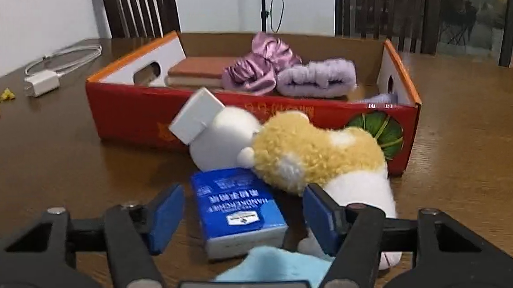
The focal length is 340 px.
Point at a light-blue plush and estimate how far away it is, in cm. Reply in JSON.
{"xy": [275, 266], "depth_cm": 16.4}
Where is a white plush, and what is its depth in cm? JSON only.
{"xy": [221, 138], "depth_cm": 26.4}
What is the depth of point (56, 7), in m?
0.76
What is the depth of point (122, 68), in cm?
39.2
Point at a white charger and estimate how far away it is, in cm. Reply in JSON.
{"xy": [40, 83], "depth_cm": 48.8}
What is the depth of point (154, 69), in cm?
46.2
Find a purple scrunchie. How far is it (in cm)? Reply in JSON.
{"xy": [261, 66], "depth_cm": 41.9}
